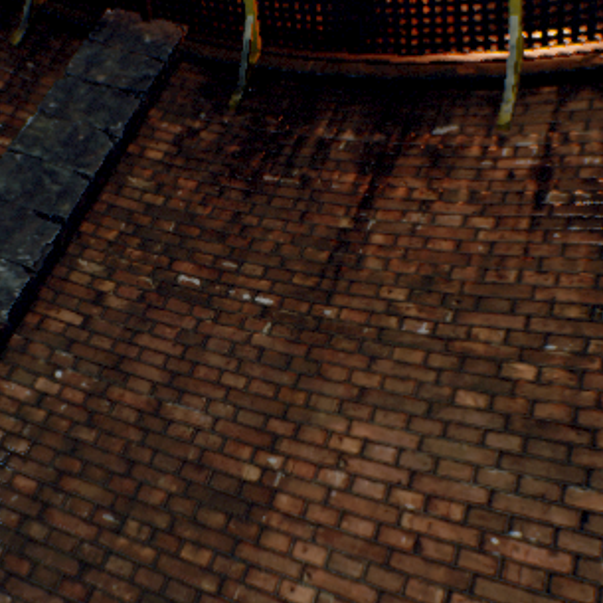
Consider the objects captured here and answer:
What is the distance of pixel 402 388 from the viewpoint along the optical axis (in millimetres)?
3273

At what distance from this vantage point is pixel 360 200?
4.06 metres

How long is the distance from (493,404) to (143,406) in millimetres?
1834

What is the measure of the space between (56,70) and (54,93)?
49cm

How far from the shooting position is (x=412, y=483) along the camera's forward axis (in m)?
2.99

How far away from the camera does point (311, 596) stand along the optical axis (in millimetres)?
2808

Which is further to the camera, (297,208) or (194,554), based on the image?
(297,208)

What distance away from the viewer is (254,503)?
10.2ft

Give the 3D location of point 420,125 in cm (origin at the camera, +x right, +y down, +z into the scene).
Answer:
(76, -115, 431)

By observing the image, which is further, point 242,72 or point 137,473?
point 242,72

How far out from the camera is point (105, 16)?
15.9ft

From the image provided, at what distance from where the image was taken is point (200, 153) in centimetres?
447

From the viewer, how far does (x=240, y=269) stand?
391cm

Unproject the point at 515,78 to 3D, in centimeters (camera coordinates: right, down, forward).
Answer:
(131, -139, 416)

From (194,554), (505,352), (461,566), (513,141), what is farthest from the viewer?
(513,141)

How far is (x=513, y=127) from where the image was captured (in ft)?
13.4

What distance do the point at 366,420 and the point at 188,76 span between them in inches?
122

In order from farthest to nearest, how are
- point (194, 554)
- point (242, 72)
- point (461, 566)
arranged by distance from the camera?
1. point (242, 72)
2. point (194, 554)
3. point (461, 566)

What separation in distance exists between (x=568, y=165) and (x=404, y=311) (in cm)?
127

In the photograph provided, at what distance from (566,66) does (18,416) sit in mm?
3882

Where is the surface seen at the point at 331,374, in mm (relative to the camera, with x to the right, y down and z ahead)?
(142, 396, 3413)

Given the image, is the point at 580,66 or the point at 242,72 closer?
the point at 580,66

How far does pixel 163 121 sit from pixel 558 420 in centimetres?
331
